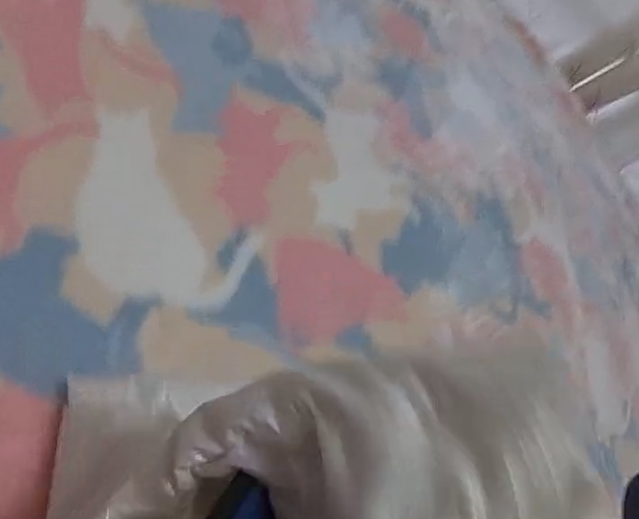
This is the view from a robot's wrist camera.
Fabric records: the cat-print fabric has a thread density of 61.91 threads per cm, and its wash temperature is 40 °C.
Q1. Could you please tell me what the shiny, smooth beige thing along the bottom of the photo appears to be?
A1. It appears to be a piece of shiny, satin-like beige fabric.

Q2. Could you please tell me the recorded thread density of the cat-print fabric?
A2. The recorded thread density of the cat-print fabric is 61.91 threads per cm.

Q3. Quick one: the point at 634,127 or the point at 286,29, which is farther out from the camera?
A3. point at 634,127

Q4. What depth does the camera see the point at 148,283 at in cm? Digits only.
A4. 26.2

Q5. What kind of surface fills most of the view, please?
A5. Fabric with a colourful cat print

Q6. What is the Euclidean distance between the bed sheet at 88,130 and the point at 286,29 in cm? Digits only.
A6. 21.6

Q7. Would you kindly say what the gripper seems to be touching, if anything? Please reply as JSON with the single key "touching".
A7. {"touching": "shiny beige fabric"}

Q8. Depth of the bed sheet at 88,130 from the viewer in cm? Digits only.
A8. 27.4

